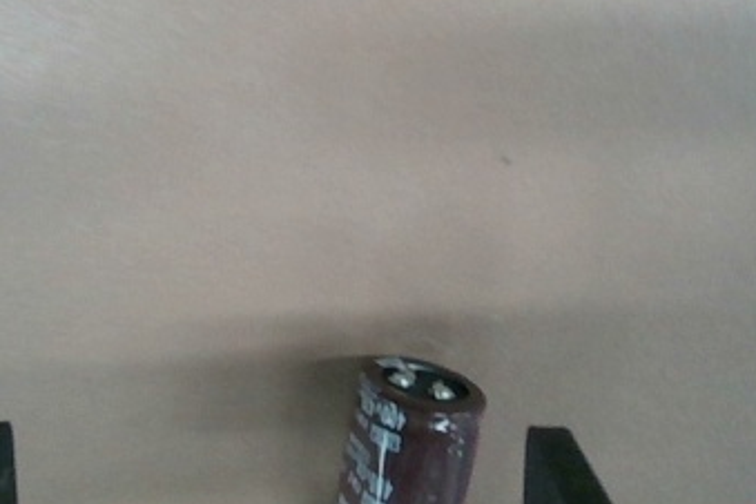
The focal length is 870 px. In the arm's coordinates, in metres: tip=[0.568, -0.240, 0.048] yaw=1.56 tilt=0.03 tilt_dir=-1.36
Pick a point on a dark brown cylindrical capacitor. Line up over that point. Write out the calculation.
Dark brown cylindrical capacitor: at (409, 460)
Where the gripper would land: (290, 367)
Gap right in the image ≈ 0.028 m
Gap up in the image ≈ -0.013 m
Image right, in the arm's axes = (cos(yaw), sin(yaw)) = (cos(1.56), sin(1.56)) = (0.011, 1.000)
Image up, in the arm's axes = (-sin(yaw), cos(yaw)) = (-1.000, 0.011)
Move = gap right × image right + gap up × image up = 0.028 × (0.011, 1.000) + (-0.013) × (-1.000, 0.011) = (0.013, 0.028) m
Target = tip + move = (0.568, -0.240) + (0.013, 0.028) = (0.581, -0.212) m
Distance to move = √(0.013² + 0.028²) = 0.031 m
Lined up before the move (within 0.02 m)? 0.031 ≥ 0.02, so no
